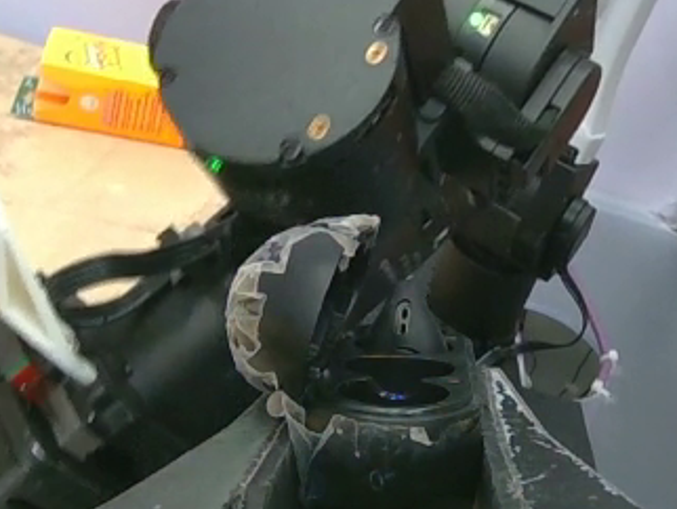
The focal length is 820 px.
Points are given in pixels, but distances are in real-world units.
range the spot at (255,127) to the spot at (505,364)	36.3 centimeters.
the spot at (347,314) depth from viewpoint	11.8 centimeters.
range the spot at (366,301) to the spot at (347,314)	0.7 centimeters.
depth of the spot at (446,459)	10.2 centimeters.
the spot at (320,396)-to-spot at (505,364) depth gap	38.8 centimeters.
